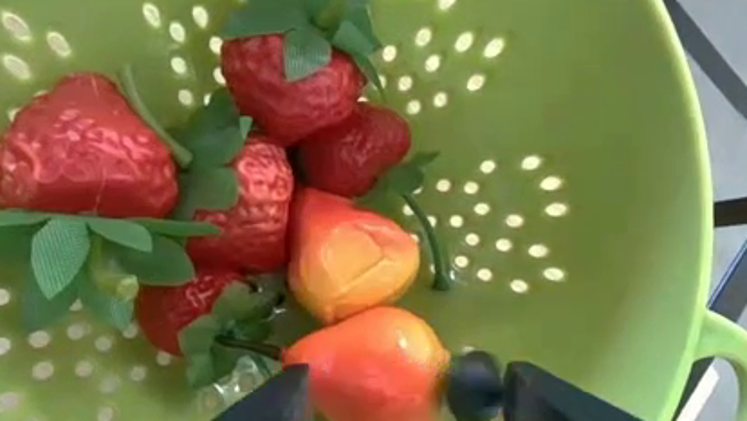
Question: so is the green bowl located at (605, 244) left of the tool tip or what
(Y/N)
Answer: N

Question: need the TCP aimed at the green bowl, camera frame up or down?
Answer: up

Question: Is the orange-red fruit left or right of the gripper, and by how much? I need it in centimeters. Just the number. Use signs: + is right.
Answer: -1.0

Question: How far does the hand need to go straight ahead to be even with the orange-red fruit? I need it in centimeters. Just the number.
Answer: 1.2

